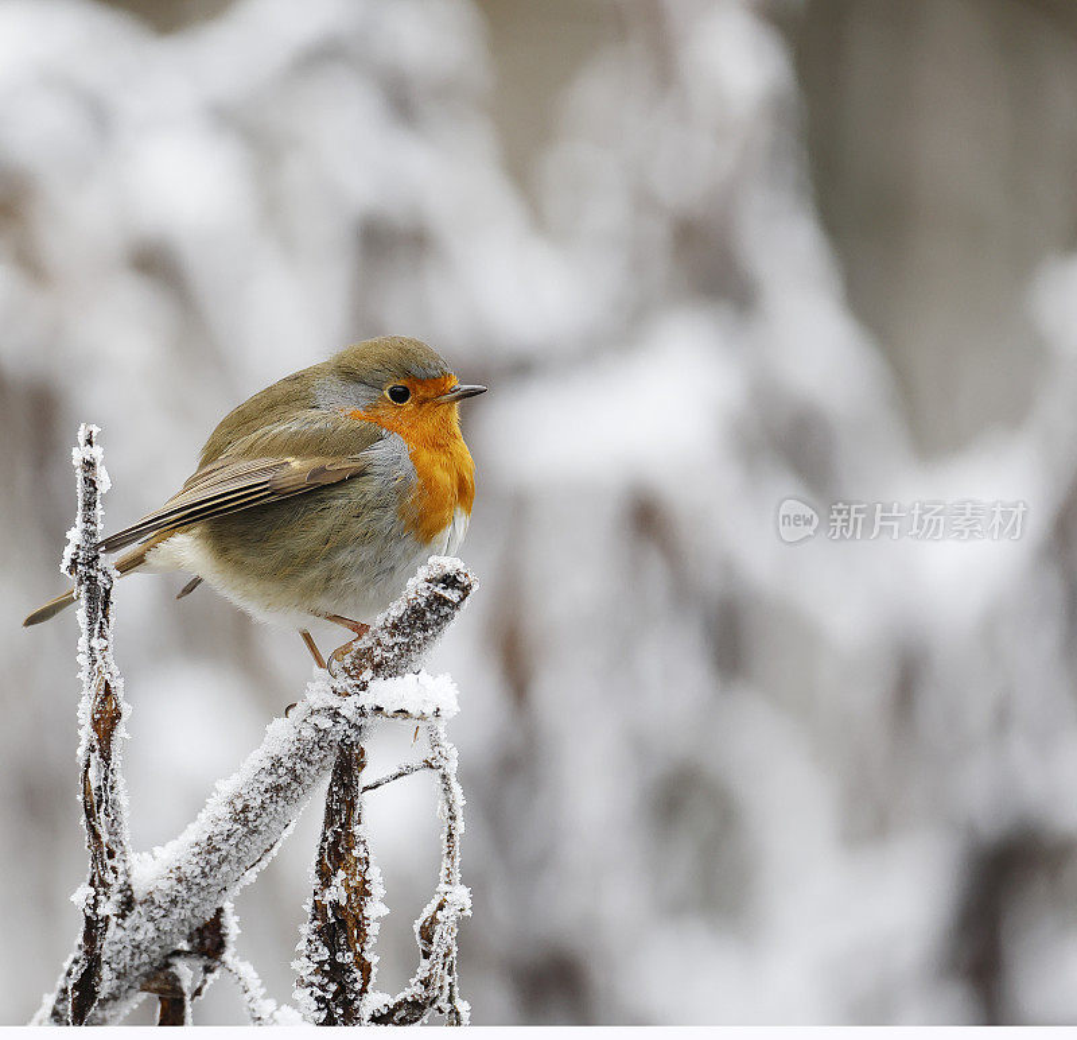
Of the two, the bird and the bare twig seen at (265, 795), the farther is the bird.
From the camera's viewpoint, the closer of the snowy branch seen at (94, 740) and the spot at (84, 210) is the snowy branch seen at (94, 740).
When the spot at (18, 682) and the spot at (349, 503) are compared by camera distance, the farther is the spot at (18, 682).
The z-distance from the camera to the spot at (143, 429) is 57.5 centimetres.
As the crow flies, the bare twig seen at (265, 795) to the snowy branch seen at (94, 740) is 4.3 centimetres.
